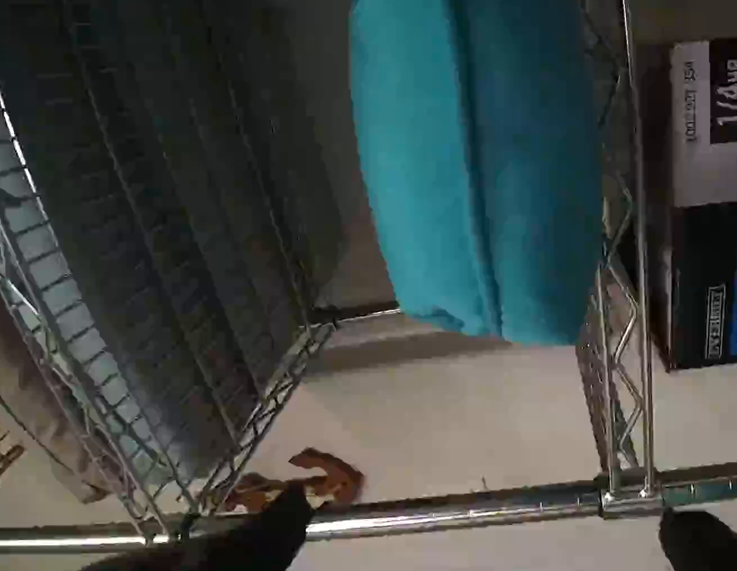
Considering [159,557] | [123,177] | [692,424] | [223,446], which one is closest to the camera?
[159,557]

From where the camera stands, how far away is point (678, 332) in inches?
12.55

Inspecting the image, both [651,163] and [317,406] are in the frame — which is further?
[317,406]

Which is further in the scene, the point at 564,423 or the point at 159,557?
the point at 564,423

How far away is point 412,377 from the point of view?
0.911m

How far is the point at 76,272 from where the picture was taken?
0.416 meters

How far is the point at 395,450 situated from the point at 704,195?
2.570 ft

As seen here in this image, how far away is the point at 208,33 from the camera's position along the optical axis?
668 mm

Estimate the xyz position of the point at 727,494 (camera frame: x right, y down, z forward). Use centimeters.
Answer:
(23.4, 13.3, 30.4)

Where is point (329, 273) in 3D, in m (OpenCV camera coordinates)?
(-0.064, -0.022, 0.891)

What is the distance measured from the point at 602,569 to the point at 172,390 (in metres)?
0.970

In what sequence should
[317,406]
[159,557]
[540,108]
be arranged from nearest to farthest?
[159,557], [540,108], [317,406]

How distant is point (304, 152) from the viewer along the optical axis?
867 millimetres

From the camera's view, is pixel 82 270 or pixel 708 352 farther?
pixel 82 270

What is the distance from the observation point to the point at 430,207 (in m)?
0.203

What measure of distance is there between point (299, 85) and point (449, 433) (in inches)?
23.53

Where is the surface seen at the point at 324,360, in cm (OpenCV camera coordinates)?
(-7.9, 12.4, 95.3)

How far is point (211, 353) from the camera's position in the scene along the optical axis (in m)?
0.565

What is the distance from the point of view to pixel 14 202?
0.375m

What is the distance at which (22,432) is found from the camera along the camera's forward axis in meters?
0.492

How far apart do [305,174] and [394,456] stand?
502mm

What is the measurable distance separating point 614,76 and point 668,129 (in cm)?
6.3

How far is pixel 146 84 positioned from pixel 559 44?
46.2cm
